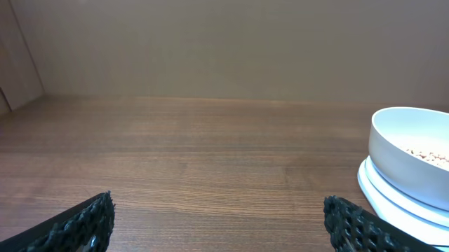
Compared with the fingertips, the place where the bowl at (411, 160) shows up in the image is higher.
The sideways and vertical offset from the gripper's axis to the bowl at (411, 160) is 19.9 centimeters right and 6.6 centimeters down.
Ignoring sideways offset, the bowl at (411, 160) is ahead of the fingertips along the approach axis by 12.9 centimeters.
